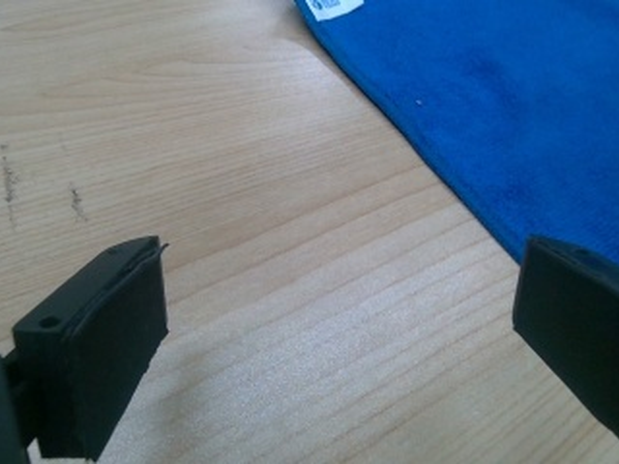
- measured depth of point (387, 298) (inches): 5.5
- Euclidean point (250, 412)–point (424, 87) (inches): 6.4
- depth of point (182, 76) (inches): 7.5
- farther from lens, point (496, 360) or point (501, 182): point (501, 182)
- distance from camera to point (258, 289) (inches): 5.4
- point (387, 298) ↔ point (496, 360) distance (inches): 1.5
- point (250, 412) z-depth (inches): 4.5
